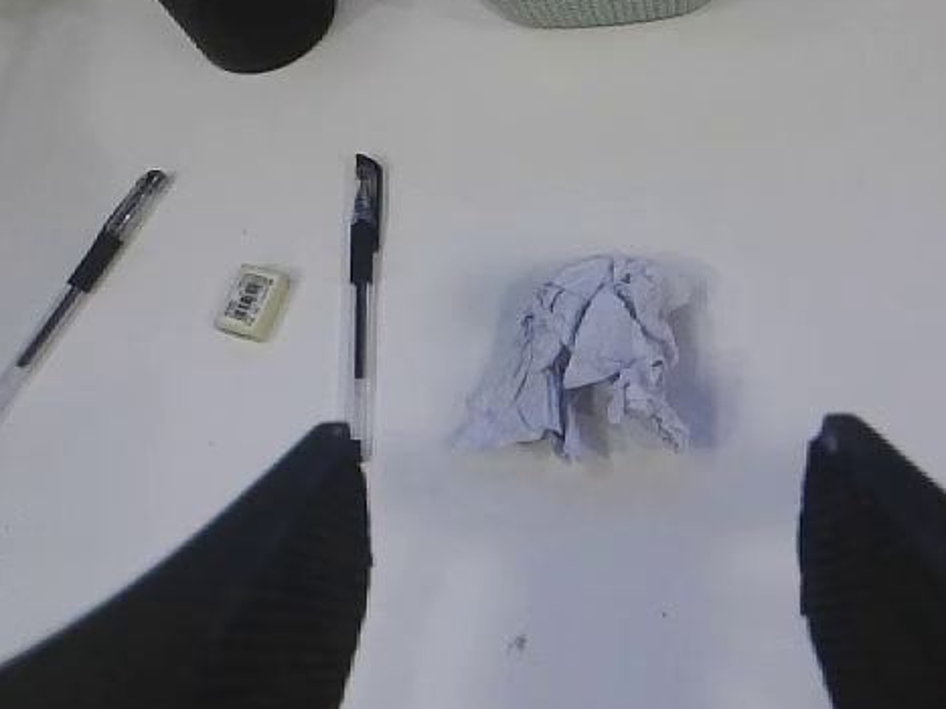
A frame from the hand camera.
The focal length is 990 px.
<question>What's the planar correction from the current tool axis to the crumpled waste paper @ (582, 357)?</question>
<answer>Right by 6 millimeters, down by 129 millimeters</answer>
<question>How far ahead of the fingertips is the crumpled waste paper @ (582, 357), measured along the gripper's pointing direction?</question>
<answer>Approximately 234 millimeters</answer>
